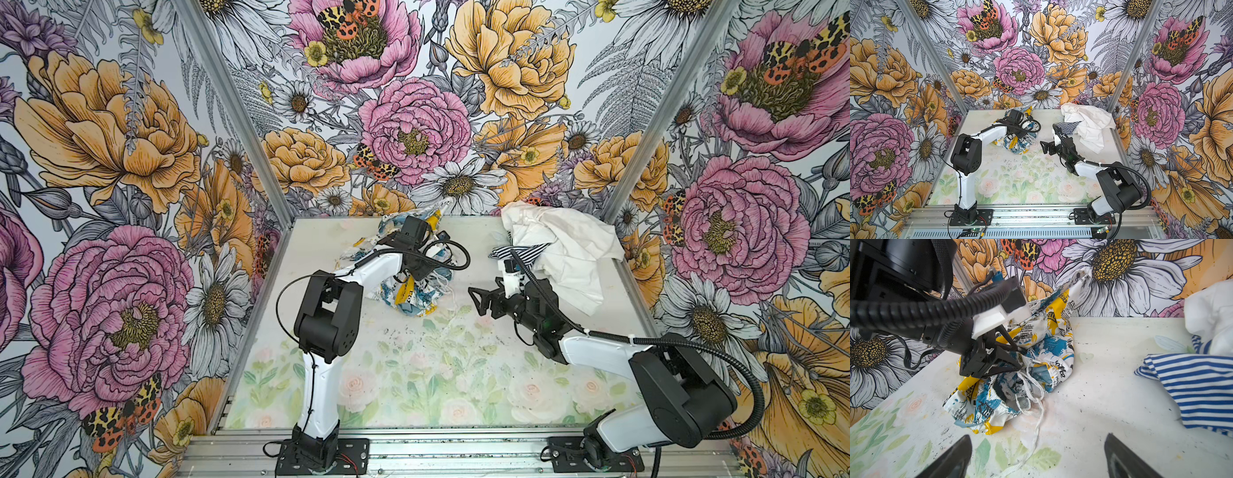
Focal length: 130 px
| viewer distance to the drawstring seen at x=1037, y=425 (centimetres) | 24.7 |
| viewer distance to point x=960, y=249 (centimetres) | 56.2 |
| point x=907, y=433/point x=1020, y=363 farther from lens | point x=907, y=433 |
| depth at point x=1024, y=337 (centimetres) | 34.6 |
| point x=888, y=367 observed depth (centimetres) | 50.7 |
